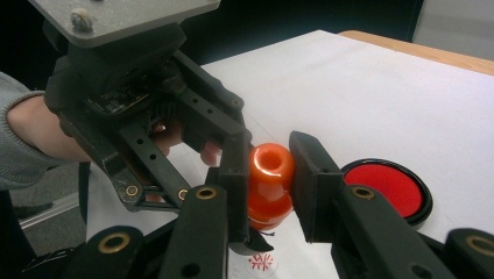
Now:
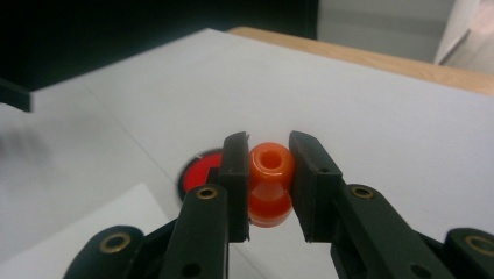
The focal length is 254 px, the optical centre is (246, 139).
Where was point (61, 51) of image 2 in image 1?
[187, 43]
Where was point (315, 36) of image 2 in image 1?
[410, 44]
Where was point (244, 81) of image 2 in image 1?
[376, 90]
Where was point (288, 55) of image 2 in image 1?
[423, 65]
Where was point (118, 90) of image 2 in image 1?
[241, 83]
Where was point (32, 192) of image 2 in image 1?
[184, 171]
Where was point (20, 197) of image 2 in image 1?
hidden
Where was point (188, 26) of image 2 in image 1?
[293, 25]
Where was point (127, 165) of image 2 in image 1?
hidden
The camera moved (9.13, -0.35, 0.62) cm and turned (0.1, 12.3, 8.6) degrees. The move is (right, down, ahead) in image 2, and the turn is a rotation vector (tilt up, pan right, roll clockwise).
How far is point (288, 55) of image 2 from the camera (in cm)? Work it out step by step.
Same point in image 1: (423, 65)
Lens distortion: small
Without the rotation = (423, 65) rotated by (-0.1, -12.3, -8.6) degrees = (341, 54)
Parallax in x = 341 − 288 = 53 px
Pixels from centre = 341 − 246 = 95 px
Depth = (focal length × move right − pixels from centre × move ahead) / parallax = (254 × 9.13 − 95 × 0.62) / 53 = (2319.02 − 58.9) / 53 = 2260.12 / 53 = 42.6 cm
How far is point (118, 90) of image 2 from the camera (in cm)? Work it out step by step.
Same point in image 1: (241, 83)
Lens distortion: small
Without the rotation = (241, 83) rotated by (-0.1, -12.3, -8.6) degrees = (177, 87)
Parallax in x = 177 − 118 = 59 px
Pixels from centre = 177 − 246 = -69 px
Depth = (focal length × move right − pixels from centre × move ahead) / parallax = (254 × 9.13 − (-69) × 0.62) / 59 = (2319.02 − (-42.78)) / 59 = 2361.8 / 59 = 40.0 cm
